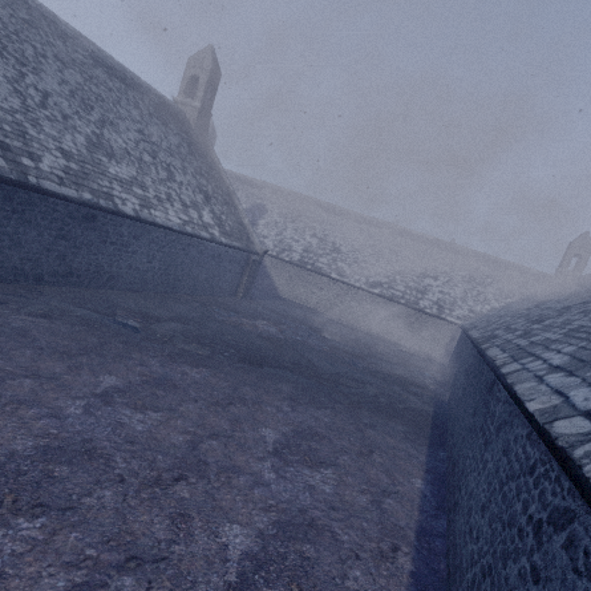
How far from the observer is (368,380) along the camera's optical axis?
52.4 ft

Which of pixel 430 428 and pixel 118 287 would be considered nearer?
pixel 430 428

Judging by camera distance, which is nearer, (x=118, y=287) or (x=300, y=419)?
(x=300, y=419)

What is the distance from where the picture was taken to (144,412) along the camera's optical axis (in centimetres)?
770

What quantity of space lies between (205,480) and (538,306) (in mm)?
17794

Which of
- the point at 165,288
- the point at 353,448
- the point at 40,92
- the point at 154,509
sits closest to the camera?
the point at 154,509

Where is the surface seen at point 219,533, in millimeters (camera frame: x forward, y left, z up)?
(5134, 946, -2987)

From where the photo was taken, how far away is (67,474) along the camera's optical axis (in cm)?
540

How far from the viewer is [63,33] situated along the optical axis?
61.1ft

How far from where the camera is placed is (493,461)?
5686mm

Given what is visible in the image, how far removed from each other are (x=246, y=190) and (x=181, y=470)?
37.9m

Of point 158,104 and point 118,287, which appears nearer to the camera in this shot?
point 118,287

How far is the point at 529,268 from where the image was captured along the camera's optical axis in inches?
1359

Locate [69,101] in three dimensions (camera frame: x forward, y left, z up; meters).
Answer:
(16.29, 7.85, 6.69)

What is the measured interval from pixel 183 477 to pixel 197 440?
1.21 meters

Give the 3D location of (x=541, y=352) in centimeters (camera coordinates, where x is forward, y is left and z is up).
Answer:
(724, -440, -103)

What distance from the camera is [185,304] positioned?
60.6 feet

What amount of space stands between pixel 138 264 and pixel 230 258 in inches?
268

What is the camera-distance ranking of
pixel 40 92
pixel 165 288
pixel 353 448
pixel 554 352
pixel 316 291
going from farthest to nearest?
pixel 316 291 > pixel 165 288 > pixel 40 92 > pixel 353 448 > pixel 554 352

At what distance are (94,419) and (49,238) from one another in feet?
28.7

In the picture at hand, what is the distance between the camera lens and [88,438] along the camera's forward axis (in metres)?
6.33

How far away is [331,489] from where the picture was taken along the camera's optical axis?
7025 mm

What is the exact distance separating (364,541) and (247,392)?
5.20 meters
